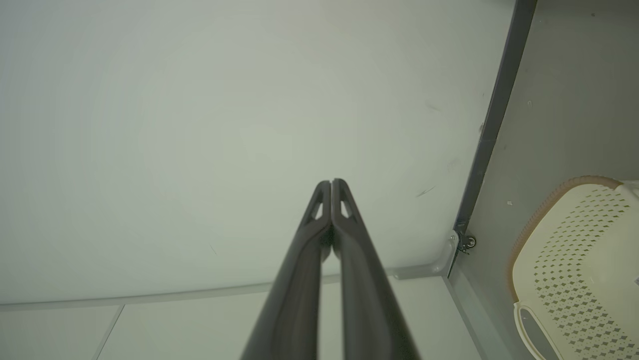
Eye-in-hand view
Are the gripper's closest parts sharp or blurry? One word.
Blurry
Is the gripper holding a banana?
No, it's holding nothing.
Tell me the distance from the viewpoint to the spot at pixel <478, 312>. Answer in centimetres.
75
Need to know if the spot at pixel <494, 251> is further from the camera than the spot at pixel <385, 111>. (yes/no)
Yes.
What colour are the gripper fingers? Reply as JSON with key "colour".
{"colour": "dark grey"}
Report the depth value at the basket located at <574, 259>. Answer in centimetres.
40
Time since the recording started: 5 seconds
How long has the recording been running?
5 seconds
Please report the distance between the lens and the spot at pixel <274, 18>. Answer in centimetres.
45
